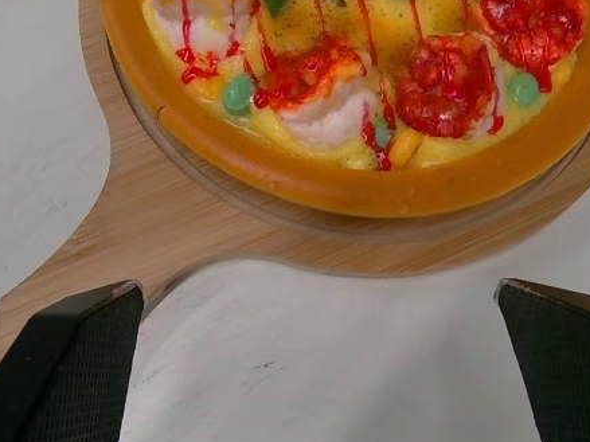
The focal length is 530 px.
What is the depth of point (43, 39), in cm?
17.9
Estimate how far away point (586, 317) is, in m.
0.076
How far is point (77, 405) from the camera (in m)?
0.071
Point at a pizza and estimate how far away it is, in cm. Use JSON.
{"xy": [370, 46], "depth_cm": 14.9}
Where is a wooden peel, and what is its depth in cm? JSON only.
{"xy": [167, 216], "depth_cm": 15.5}
